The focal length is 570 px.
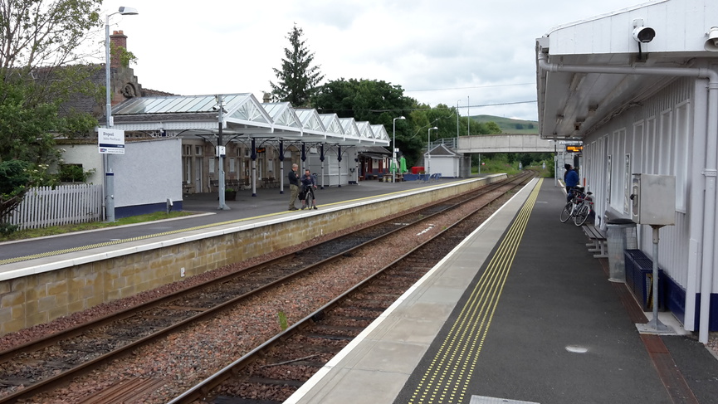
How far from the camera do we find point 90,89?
2130cm

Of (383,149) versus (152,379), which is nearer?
(152,379)

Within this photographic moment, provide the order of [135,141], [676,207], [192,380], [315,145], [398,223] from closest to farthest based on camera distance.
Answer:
[192,380] → [676,207] → [135,141] → [398,223] → [315,145]

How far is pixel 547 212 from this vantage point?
939 inches

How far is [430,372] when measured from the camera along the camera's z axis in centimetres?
548

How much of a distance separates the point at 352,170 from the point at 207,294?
35.1m

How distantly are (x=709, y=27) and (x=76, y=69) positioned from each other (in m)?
20.2

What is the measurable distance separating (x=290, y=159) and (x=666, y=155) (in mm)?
34022

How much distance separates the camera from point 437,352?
238 inches

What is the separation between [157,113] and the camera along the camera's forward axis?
23938 mm

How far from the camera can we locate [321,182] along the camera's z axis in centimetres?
3969

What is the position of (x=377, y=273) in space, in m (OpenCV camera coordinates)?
(0.35, 1.38, 11.11)

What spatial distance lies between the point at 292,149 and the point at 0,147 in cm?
2421

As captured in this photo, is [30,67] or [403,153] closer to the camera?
[30,67]

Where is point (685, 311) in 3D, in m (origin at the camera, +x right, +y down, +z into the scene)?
(3.80, 1.28, 6.69)

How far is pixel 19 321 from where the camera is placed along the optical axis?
781 centimetres

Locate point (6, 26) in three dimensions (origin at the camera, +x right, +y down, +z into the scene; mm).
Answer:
(-11768, -5842, 19141)

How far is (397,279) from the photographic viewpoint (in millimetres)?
11172

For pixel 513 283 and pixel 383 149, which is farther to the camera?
pixel 383 149

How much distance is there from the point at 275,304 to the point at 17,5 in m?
16.2

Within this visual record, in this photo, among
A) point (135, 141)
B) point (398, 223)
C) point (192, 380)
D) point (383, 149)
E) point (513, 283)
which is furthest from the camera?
point (383, 149)

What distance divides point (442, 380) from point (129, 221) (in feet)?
44.8

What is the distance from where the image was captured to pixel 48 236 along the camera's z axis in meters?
13.5
